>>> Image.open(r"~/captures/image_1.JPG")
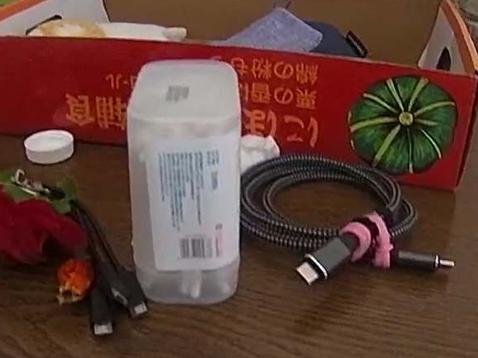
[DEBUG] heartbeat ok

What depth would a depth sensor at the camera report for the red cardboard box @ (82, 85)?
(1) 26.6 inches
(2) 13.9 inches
2
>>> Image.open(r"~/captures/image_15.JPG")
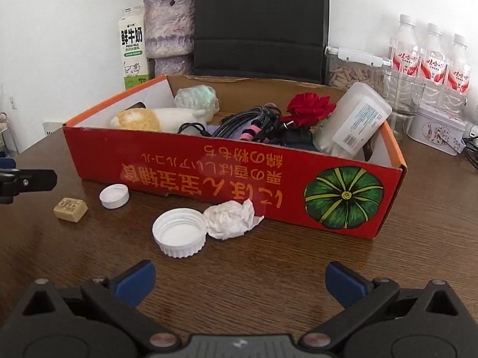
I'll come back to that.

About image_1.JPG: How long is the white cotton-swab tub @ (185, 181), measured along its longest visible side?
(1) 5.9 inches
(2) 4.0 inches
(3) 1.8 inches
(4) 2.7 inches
2
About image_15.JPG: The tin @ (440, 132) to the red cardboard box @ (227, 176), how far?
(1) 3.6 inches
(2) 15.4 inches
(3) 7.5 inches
2
